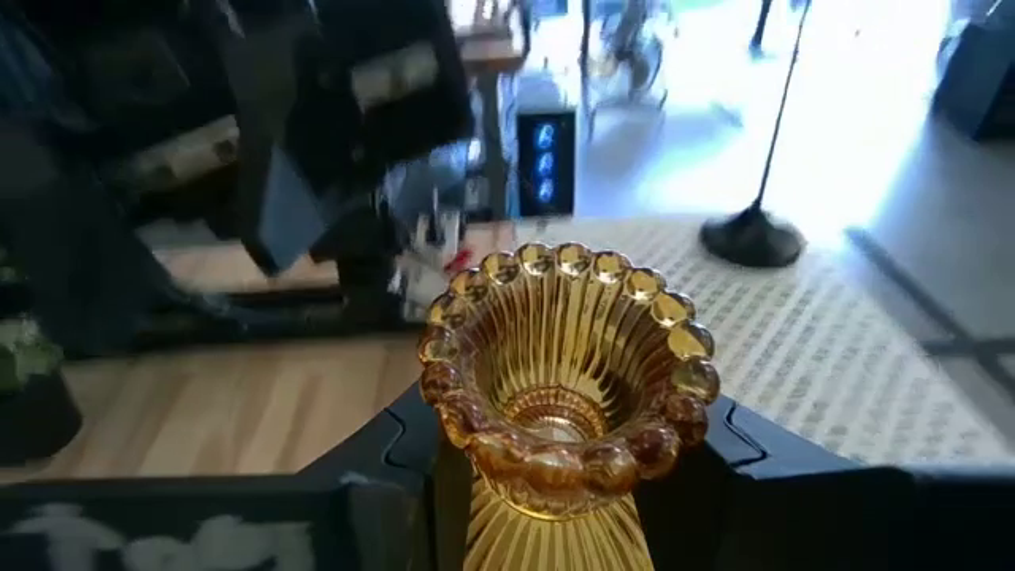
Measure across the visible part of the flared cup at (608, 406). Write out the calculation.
Real size ≈ 3.7 cm
Edges: (433, 406), (708, 406)
Apparent size = 708 − 433 = 275 px
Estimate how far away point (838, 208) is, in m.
2.175
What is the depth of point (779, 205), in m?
2.236
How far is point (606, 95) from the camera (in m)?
3.094
